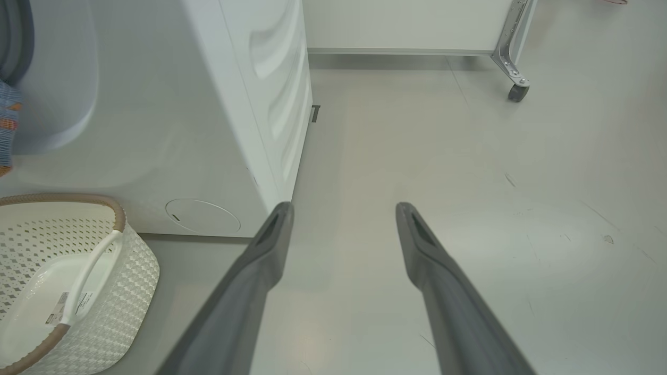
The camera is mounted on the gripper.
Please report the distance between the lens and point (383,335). 372 mm
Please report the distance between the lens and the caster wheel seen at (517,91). 783 mm
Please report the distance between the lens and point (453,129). 720 mm
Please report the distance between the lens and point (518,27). 824 mm
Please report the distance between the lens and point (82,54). 240 mm
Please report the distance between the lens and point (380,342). 365 mm
